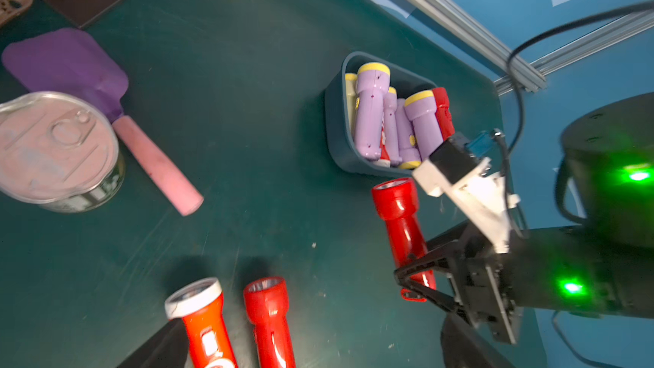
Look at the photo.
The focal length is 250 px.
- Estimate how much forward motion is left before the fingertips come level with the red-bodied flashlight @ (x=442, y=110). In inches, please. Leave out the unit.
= 13.8
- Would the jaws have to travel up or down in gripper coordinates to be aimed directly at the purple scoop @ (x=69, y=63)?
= up
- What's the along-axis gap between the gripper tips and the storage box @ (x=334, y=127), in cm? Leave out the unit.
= 28.2
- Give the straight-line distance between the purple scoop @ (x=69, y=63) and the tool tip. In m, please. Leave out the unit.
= 0.293
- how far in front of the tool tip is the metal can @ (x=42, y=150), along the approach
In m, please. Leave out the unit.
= 0.104
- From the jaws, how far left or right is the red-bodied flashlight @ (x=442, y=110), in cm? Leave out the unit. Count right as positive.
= 21.1
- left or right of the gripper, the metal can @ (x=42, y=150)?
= left
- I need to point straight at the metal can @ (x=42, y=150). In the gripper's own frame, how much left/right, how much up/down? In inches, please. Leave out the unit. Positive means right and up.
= (-7.5, 0.8)
